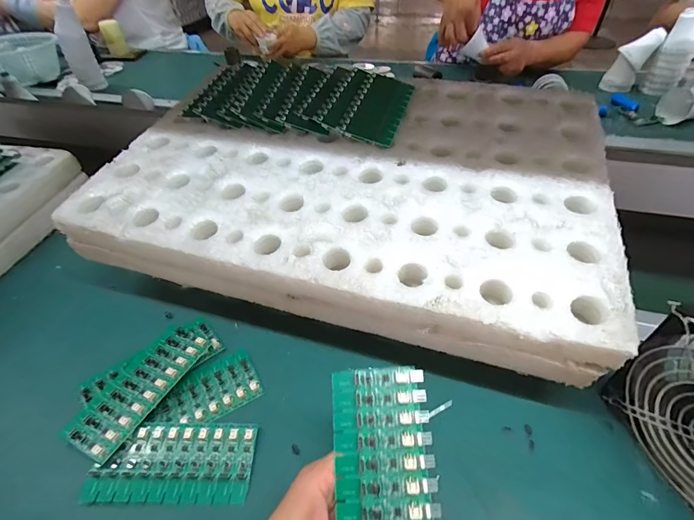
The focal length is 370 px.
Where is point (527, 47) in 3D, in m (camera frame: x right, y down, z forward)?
(0.410, -0.482, 0.834)

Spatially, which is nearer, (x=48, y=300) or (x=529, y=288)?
(x=529, y=288)

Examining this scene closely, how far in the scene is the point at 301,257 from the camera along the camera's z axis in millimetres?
342

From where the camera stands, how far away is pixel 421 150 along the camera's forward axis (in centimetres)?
42.9

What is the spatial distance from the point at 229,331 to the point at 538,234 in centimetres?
34.9

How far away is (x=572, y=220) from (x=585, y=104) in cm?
21.1

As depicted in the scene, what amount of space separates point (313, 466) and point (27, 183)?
1.997ft

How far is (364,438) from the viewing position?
26.0 cm

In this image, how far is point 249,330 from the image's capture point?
43.6 centimetres

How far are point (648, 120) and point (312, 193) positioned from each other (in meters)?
0.78

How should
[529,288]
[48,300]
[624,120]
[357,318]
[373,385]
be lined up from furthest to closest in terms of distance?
[624,120], [48,300], [357,318], [529,288], [373,385]

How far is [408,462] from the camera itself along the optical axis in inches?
9.77

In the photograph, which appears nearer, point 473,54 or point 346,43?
point 473,54

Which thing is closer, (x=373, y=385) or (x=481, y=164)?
(x=373, y=385)

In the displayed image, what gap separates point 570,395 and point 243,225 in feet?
1.21

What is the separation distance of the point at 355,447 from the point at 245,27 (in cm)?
117.1

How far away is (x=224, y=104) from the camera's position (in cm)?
48.8

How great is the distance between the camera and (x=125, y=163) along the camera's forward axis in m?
0.45

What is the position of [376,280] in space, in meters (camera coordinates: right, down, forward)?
(0.026, 0.017, 0.323)

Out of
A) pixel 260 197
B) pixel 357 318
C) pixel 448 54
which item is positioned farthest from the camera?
pixel 448 54

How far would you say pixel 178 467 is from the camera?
0.32 meters

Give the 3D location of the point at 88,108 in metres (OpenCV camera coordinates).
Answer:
(-0.654, -0.384, 0.932)

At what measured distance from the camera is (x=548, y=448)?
1.077 ft
